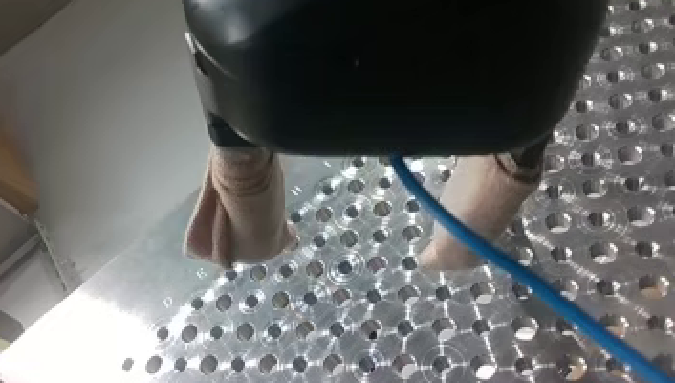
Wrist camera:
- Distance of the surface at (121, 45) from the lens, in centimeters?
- Somewhere near 183.5 centimeters.
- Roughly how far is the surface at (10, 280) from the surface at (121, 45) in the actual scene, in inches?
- Roughly 32.1 inches.
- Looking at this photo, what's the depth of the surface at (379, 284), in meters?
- It's roughly 0.237 meters from the lens.
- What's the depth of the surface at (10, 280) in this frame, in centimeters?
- About 138.2 centimeters.
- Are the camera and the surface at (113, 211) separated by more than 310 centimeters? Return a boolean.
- False
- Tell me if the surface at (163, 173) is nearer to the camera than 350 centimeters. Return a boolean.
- True
